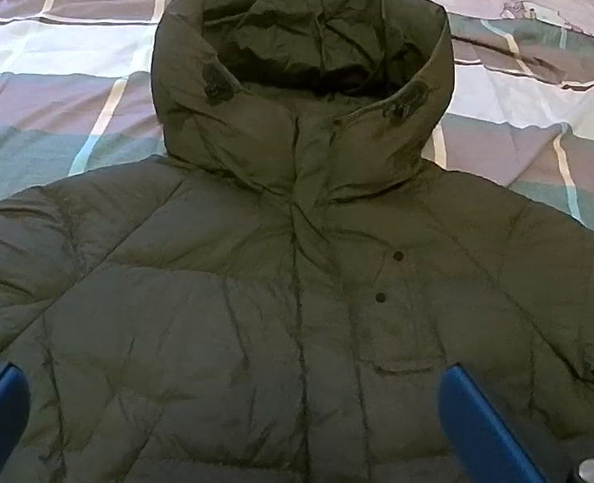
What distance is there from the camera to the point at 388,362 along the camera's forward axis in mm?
436

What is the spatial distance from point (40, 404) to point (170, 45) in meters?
0.394

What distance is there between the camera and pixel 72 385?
0.365m

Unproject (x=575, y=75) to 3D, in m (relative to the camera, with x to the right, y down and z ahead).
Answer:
(0.531, -0.299, 0.802)

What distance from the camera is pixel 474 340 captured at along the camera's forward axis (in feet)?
1.497

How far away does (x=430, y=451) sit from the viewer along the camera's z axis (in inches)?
14.98

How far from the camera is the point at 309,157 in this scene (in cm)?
50.2

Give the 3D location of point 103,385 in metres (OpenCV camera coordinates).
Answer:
(-0.153, 0.117, 0.373)

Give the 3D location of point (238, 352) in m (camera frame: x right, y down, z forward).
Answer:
(-0.048, 0.093, 0.416)

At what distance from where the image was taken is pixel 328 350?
436 mm

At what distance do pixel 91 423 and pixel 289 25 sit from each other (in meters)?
0.474

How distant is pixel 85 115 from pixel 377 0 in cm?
39.1

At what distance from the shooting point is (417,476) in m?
0.363

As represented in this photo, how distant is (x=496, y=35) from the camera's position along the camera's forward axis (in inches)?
32.82

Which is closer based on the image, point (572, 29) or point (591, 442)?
point (591, 442)

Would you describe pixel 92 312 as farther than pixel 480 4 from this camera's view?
No

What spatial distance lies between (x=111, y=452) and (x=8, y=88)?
1.783ft

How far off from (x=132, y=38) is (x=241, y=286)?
1.574ft

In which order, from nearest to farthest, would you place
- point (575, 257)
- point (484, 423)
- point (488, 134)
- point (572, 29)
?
point (484, 423), point (575, 257), point (488, 134), point (572, 29)

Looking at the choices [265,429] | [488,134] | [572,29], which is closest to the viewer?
[265,429]

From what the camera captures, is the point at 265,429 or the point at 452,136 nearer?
the point at 265,429

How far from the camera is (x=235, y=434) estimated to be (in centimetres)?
36.9

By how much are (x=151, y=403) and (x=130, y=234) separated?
168 millimetres
